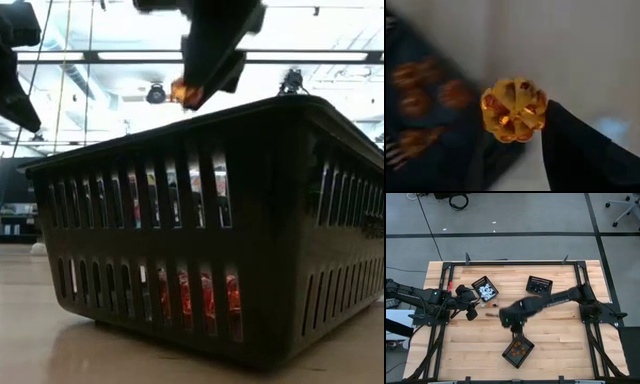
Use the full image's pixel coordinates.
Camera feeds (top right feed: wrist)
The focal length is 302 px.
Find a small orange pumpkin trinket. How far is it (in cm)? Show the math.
Position in the image: (513, 110)
Opposite edges: (482, 110), (545, 110)
Span in pixels = 545 - 482 = 63 px
Actual span ≈ 2.1 cm
Depth = focal length × actual span / span in pixels = 302 × 2.1 / 63 = 10.1 cm
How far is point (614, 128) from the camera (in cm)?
21.5
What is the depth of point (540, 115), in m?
0.10
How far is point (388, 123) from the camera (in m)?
0.25
